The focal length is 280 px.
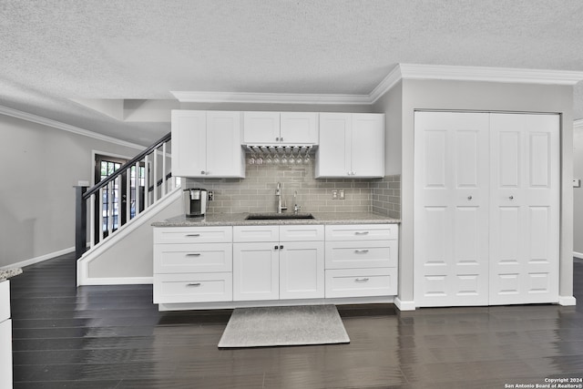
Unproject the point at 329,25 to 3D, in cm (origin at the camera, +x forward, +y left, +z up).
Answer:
(203, -28, 125)

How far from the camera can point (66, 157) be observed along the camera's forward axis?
16.8ft

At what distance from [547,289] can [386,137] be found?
2.32 metres

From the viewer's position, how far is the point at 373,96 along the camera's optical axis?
11.3 ft

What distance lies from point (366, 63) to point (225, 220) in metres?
2.08

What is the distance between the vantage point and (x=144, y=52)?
7.93 feet

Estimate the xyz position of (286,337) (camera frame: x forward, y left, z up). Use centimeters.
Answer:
(228, 4, -118)

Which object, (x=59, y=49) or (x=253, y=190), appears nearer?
(x=59, y=49)

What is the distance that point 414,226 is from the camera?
112 inches

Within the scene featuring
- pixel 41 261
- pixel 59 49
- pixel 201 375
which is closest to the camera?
pixel 201 375

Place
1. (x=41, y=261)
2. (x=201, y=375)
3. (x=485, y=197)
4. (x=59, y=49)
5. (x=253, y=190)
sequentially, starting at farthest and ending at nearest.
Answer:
(x=41, y=261) > (x=253, y=190) > (x=485, y=197) > (x=59, y=49) > (x=201, y=375)

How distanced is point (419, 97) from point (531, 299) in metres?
2.42

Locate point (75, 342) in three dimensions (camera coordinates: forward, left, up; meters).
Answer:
(2.23, 1.75, -1.20)

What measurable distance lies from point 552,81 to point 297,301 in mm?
3493

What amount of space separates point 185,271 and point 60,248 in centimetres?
391

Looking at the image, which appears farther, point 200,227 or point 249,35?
point 200,227

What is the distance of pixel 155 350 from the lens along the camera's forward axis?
2.14 metres

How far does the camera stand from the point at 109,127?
5.30 m

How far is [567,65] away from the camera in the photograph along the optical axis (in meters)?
2.66

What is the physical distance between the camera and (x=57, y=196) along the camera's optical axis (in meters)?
4.96

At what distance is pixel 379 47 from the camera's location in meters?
2.36

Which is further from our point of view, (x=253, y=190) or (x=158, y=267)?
(x=253, y=190)

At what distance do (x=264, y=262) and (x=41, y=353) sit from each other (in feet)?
6.02
